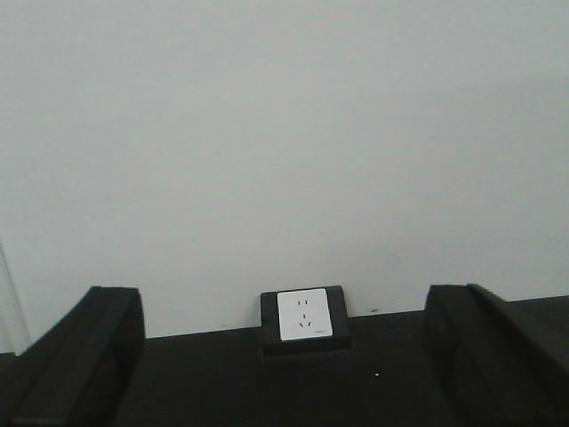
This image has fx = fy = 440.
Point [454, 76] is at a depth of 0.69 m.
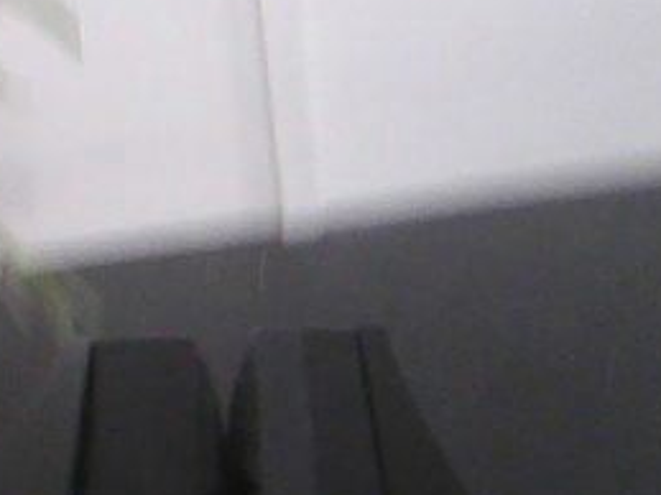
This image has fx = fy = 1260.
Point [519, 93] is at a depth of 0.87 m.
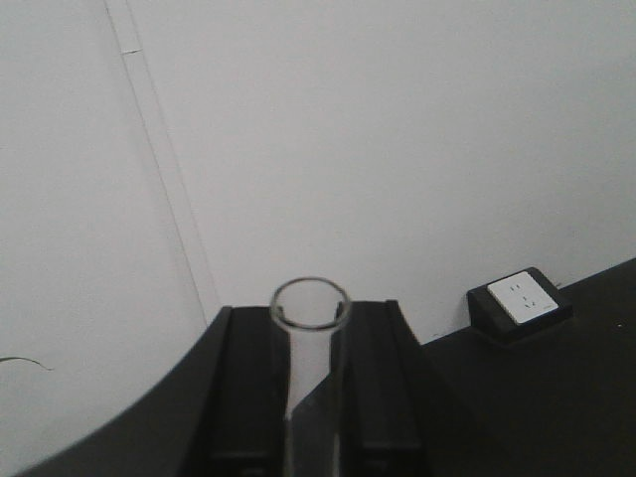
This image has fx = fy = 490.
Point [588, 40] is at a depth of 0.87 m.
